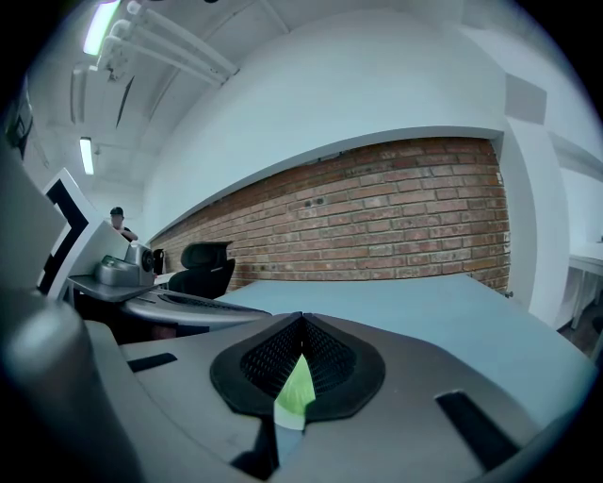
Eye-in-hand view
> For this image, determine the depth of the surface at (320, 166). A rough figure will do.
Roughly 0.71 m.
> Length of the straight line joining the surface at (402, 221) and the surface at (295, 212)? A rough figure will do.
Roughly 0.55 m.
> In this photo, does the surface at (194, 261) lie less than 0.3 m from the point the shot was taken from? (Y/N)
N.
> Let me know the depth of the surface at (309, 161). A rough figure will do.
Roughly 0.72 m.
> Is the surface at (402, 221) nearer to the point the photo was taken from than the surface at (338, 177)? (Y/N)
Y.
> camera to the surface at (295, 212) distance pls
A rough figure will do.
Roughly 0.79 m.
> The surface at (334, 332) — depth? A rough figure will do.
Roughly 0.07 m.
